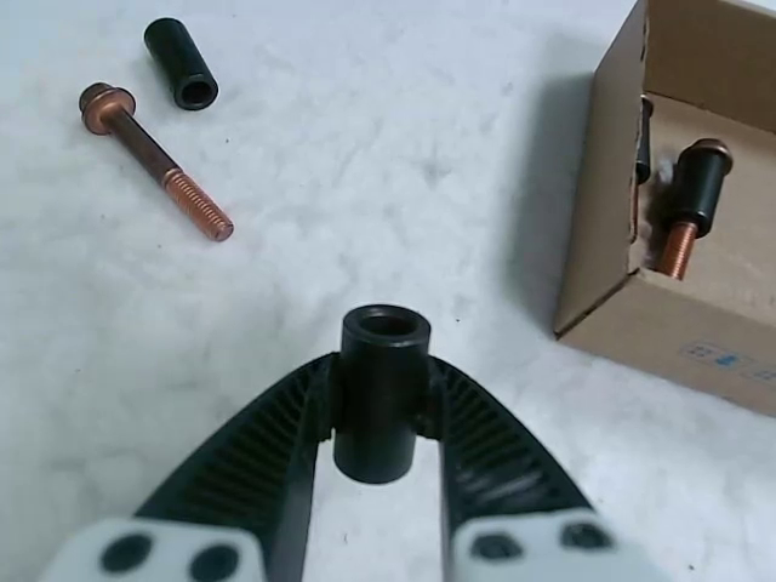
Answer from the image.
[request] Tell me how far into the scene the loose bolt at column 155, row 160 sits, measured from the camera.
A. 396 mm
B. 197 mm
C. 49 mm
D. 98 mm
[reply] B
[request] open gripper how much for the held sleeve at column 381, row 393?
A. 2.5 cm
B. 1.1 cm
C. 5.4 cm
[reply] A
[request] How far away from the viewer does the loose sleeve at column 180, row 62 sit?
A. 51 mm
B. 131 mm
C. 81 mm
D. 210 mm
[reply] D
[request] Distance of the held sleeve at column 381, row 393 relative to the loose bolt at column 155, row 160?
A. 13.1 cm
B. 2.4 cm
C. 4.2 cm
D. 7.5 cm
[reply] A
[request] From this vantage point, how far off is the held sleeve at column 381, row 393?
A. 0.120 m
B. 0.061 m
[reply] A
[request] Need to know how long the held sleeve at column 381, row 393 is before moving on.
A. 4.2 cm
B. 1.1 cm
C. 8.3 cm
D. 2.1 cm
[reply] A
